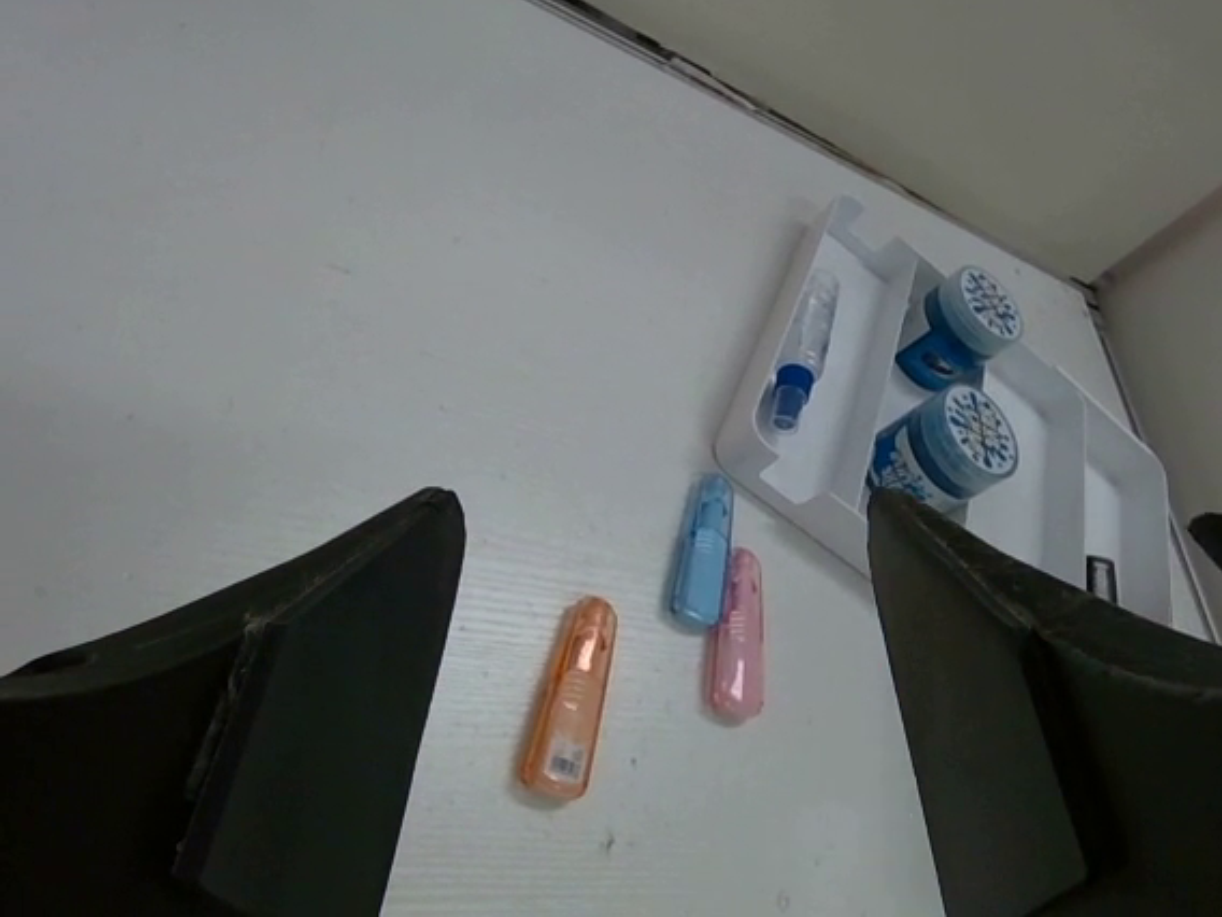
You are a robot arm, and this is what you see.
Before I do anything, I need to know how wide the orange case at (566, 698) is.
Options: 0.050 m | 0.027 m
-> 0.027 m
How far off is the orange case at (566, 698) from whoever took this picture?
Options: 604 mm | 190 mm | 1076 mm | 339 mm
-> 339 mm
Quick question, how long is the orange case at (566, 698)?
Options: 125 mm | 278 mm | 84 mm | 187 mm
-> 84 mm
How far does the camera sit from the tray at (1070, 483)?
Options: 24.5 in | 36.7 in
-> 24.5 in
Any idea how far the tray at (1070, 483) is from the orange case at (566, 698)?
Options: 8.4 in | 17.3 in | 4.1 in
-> 17.3 in
